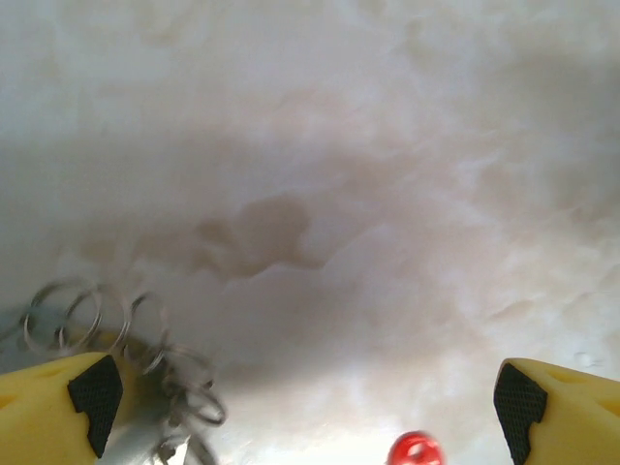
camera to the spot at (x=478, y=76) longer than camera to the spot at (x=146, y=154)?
Yes
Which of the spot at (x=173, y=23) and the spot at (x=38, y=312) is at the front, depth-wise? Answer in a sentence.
Checking the spot at (x=173, y=23) against the spot at (x=38, y=312), the one with less depth is the spot at (x=38, y=312).
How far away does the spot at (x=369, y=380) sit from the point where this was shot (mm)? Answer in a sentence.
The distance from the camera to the spot at (x=369, y=380) is 142 millimetres.
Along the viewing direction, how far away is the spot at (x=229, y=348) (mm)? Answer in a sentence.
The range from the camera to the spot at (x=229, y=348) is 129 millimetres.
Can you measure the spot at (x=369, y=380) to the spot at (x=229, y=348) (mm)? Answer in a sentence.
From the spot at (x=369, y=380) to the spot at (x=229, y=348) it is 54 millimetres.
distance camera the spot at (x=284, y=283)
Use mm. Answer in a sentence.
Along the camera's viewing axis, the spot at (x=284, y=283) is 136 millimetres out.
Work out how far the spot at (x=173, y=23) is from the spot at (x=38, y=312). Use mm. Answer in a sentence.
The segment joining the spot at (x=173, y=23) and the spot at (x=38, y=312) has a length of 105 millimetres.
